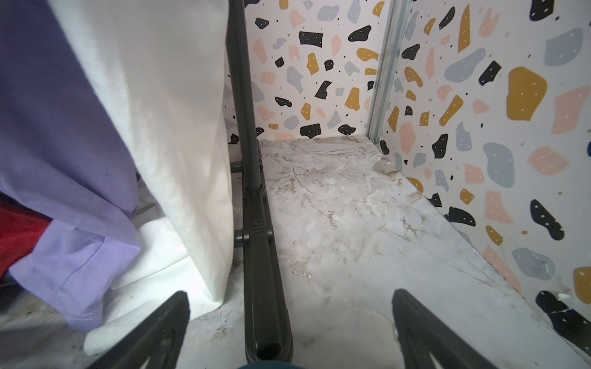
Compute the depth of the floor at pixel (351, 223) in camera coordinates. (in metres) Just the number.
0.298
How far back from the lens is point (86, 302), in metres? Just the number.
0.179
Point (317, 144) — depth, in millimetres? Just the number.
494
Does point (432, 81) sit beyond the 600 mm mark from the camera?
no
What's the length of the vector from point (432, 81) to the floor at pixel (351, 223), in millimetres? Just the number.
298
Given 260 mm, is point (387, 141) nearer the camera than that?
no
